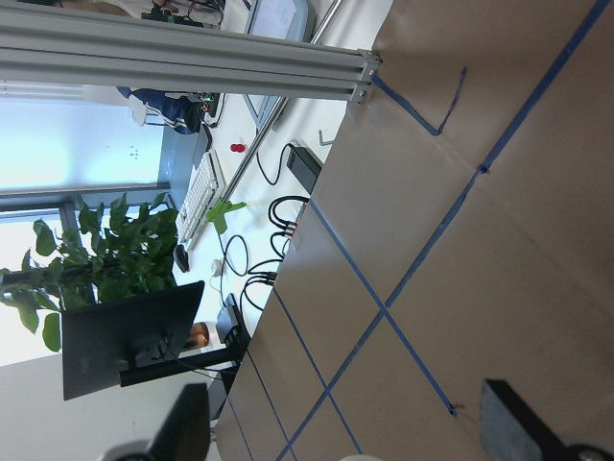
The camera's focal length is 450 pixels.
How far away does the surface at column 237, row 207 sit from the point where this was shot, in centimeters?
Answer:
115.1 cm
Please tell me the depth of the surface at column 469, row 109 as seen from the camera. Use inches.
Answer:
19.1 in
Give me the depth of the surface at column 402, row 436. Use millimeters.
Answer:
633 mm
